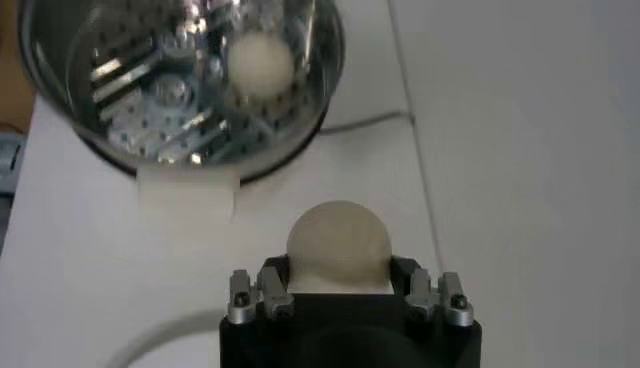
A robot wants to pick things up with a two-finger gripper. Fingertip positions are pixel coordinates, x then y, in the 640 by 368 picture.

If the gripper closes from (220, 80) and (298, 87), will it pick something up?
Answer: No

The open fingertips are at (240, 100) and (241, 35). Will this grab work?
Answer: Yes

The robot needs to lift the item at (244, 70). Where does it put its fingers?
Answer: [[222, 62], [299, 70]]

